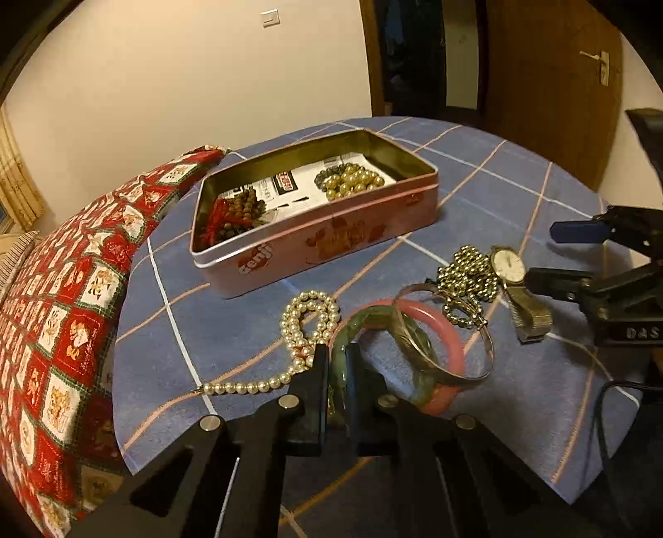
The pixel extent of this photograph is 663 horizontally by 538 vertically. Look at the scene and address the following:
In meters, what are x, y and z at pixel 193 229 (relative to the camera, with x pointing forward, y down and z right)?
(0.174, -0.043, -0.109)

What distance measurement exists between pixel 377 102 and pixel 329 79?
28.7 cm

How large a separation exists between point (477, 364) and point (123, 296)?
15.28 inches

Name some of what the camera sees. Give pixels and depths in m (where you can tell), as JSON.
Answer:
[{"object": "gold watch", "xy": [512, 269], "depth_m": 0.148}, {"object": "wooden door", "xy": [551, 83]}, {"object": "red patterned quilt", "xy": [62, 311]}, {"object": "open pink tin", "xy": [332, 244], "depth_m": 0.185}, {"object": "pink bangle", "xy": [450, 331]}, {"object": "gold ball chain", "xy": [466, 277]}]

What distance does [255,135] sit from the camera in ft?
4.053

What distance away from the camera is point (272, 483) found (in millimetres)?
45

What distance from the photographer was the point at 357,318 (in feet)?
0.444

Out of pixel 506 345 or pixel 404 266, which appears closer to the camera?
pixel 506 345

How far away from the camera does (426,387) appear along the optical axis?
11.9 cm

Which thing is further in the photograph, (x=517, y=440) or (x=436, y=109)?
(x=436, y=109)

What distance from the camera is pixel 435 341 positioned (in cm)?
14.0

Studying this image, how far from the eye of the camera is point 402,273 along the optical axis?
178 mm

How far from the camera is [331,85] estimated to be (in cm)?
102.2

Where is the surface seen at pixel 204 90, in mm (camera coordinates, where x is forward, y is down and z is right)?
(964, -1081, -718)

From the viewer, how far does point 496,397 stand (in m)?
0.111

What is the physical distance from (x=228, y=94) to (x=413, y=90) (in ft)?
7.313

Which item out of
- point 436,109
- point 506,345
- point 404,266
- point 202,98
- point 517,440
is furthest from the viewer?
point 436,109

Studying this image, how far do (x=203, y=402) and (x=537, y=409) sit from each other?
0.194m
